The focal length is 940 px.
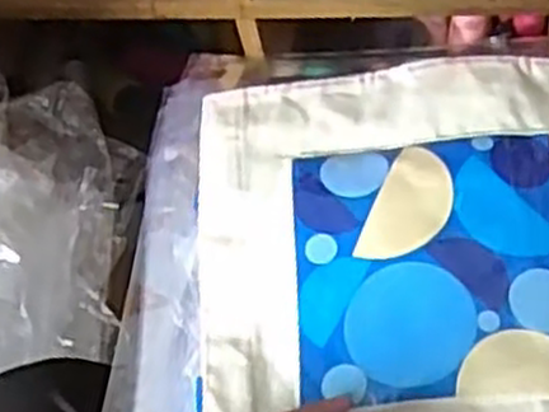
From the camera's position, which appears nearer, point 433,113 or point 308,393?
point 308,393

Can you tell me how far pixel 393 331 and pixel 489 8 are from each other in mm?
448

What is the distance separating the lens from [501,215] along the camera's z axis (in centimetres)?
52.4

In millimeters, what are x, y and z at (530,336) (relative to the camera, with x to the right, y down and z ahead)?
(134, 68, 485)

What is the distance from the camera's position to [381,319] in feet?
1.651

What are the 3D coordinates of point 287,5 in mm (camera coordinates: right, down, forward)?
(13, -188, 884)

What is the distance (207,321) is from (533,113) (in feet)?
0.746

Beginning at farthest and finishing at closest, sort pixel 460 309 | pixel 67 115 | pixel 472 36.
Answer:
pixel 472 36 → pixel 67 115 → pixel 460 309

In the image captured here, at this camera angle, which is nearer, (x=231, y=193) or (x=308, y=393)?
(x=308, y=393)

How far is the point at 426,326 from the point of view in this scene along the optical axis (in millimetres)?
495

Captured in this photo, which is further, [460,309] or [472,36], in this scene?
[472,36]

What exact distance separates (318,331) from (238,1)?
0.455m

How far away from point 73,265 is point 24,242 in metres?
0.045

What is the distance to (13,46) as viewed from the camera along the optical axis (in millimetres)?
1159

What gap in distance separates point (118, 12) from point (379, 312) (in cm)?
52.6

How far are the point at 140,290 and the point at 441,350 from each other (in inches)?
6.93

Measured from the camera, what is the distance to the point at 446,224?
1.713ft

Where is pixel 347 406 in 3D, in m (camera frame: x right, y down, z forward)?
(0.038, 0.103, 0.486)

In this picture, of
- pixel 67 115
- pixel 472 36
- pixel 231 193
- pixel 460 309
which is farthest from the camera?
pixel 472 36

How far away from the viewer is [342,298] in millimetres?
514

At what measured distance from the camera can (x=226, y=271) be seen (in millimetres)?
536

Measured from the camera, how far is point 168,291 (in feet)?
1.773

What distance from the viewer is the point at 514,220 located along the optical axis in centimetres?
52.2
